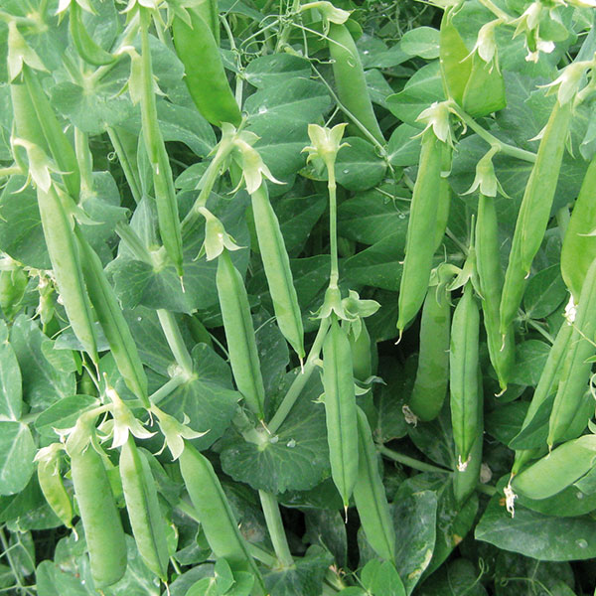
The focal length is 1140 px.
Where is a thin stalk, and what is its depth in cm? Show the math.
Position in the image: (299, 379)
Edge pixels: (272, 433), (329, 321)
Span in the image = √((329 - 272)² + (433 - 321)²) = 126 px
Physical span ≈ 5.0 cm
Depth = focal length × physical span / span in the image = 1140 × 5.0 / 126 = 45.2 cm
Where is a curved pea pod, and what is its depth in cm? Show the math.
Position in the image: (534, 211)
Edge pixels: (501, 332), (566, 103)
Span in the image = √((566 - 501)² + (332 - 103)²) = 238 px
Physical span ≈ 7.8 cm
Depth = focal length × physical span / span in the image = 1140 × 7.8 / 238 = 37.4 cm
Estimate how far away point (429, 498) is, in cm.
47.4
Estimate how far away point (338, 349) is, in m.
0.409
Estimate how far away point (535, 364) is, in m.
0.449
